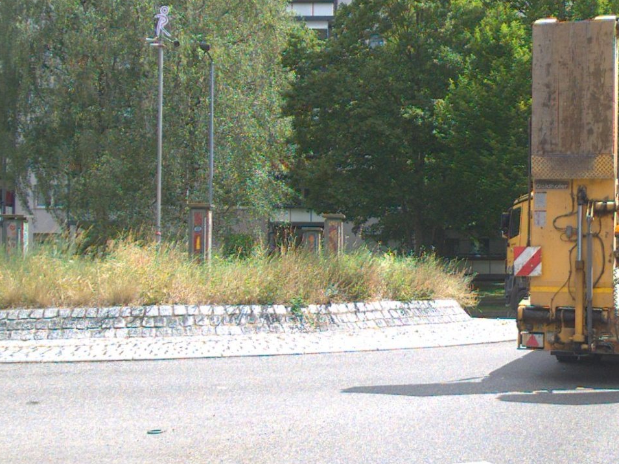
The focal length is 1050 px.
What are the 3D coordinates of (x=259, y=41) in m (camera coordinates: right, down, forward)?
(-1.87, -6.94, 40.47)

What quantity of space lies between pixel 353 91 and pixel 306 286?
2044cm

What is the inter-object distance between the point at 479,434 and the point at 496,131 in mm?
24250

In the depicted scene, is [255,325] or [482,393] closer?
[482,393]

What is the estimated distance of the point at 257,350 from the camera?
1280 cm

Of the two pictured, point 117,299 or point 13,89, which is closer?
point 117,299

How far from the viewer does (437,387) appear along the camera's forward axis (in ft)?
32.3

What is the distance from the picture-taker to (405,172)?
38.2 m

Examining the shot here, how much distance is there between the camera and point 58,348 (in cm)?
1338

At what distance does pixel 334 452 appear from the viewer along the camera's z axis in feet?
23.2

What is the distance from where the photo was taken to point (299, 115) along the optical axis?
123ft

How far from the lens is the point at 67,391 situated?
33.4ft

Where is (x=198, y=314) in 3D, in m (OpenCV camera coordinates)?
(-1.51, 1.07, 14.55)

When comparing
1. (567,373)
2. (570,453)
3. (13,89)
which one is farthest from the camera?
(13,89)

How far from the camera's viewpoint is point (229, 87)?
131 ft

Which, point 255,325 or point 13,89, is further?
point 13,89

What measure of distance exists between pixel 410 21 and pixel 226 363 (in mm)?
32117

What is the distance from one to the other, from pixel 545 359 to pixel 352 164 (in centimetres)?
2521

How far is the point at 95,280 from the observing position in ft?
49.6

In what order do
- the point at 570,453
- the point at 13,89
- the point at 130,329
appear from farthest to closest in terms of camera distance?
the point at 13,89 → the point at 130,329 → the point at 570,453

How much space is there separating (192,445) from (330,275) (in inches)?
331

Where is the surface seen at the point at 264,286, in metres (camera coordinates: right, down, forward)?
(-0.65, 0.75, 15.35)

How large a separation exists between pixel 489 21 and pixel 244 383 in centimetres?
2329
